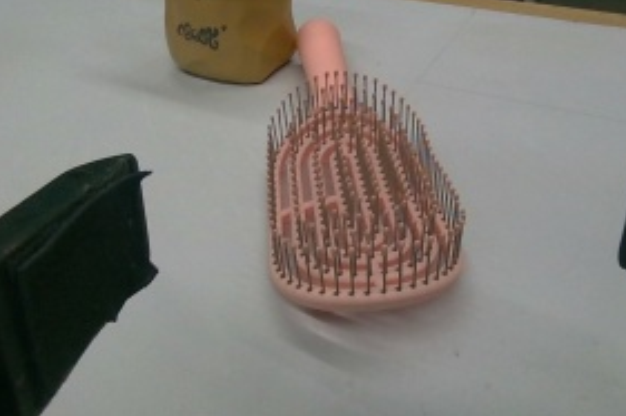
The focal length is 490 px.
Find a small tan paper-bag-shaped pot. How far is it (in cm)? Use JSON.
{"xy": [230, 5], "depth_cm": 27.4}
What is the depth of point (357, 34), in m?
0.369
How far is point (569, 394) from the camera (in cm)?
13.9
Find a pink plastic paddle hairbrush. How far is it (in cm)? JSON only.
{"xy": [362, 203], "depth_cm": 19.1}
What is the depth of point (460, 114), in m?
0.268
